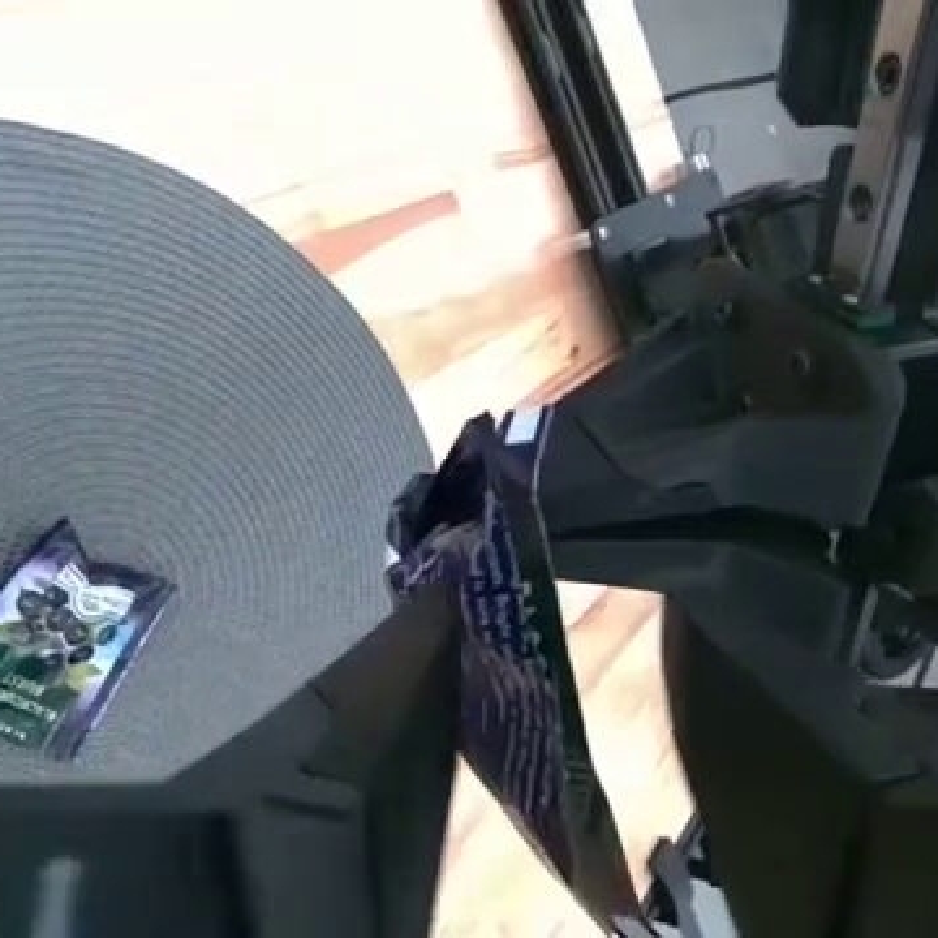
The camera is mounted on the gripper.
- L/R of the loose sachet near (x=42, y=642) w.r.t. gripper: Left.
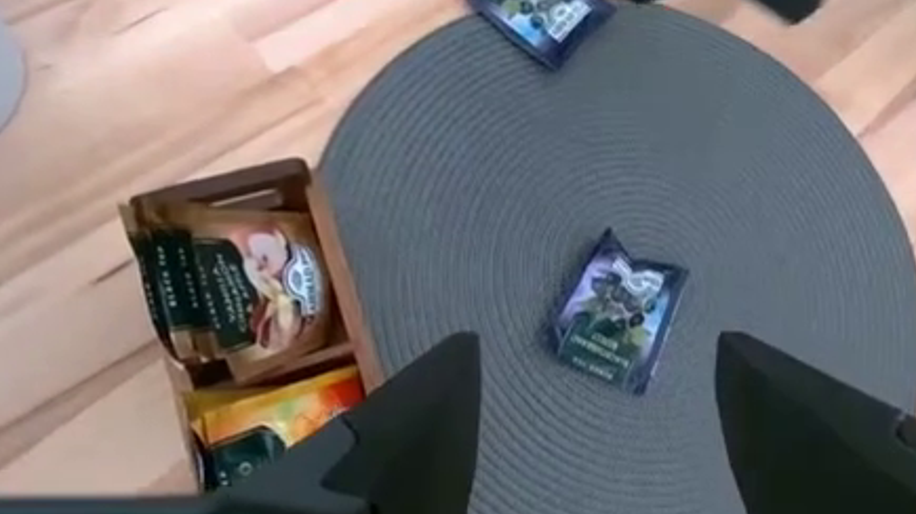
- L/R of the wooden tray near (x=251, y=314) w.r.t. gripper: Left.
